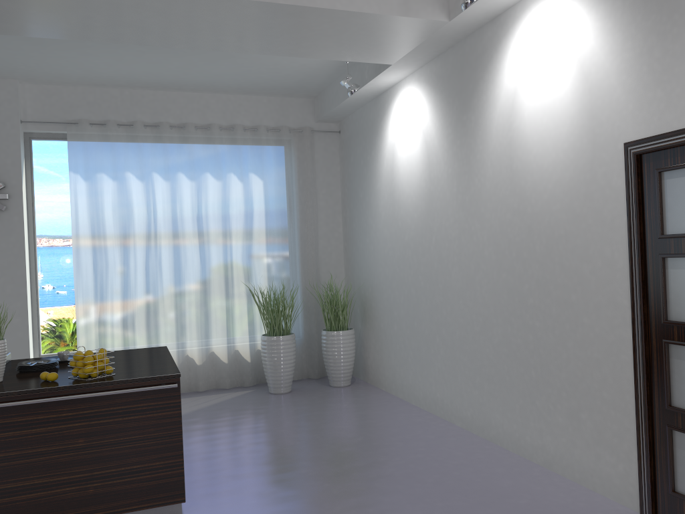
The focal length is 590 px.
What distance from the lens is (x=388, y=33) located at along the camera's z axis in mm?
4576

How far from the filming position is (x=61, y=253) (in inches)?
259

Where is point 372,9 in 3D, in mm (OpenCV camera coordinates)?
(209, -1743, 4173)

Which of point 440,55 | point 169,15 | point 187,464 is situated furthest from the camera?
point 440,55

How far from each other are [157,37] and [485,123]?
255 centimetres

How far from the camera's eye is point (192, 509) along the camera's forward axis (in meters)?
3.62

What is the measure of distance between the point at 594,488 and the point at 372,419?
221cm

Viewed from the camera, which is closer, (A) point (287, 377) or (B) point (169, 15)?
(B) point (169, 15)

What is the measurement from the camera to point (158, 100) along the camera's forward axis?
6838mm

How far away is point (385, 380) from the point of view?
6508 millimetres

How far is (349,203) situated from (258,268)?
1.37 meters

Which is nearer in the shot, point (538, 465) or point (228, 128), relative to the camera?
point (538, 465)

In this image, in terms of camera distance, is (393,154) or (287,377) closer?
(393,154)

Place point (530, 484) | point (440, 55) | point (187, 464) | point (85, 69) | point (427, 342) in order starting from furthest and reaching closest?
point (85, 69)
point (427, 342)
point (440, 55)
point (187, 464)
point (530, 484)

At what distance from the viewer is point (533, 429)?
13.6 ft

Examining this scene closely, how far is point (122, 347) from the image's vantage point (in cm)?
656

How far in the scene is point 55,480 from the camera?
3.27 meters

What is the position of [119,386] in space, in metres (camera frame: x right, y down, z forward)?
(-1.27, 0.74, 3.39)

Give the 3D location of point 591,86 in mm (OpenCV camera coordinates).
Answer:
(1472, -1009, 3504)

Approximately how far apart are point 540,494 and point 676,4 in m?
2.82

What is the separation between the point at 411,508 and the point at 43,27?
4.03 metres

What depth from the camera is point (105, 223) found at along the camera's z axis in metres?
6.58

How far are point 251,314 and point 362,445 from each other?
9.18ft
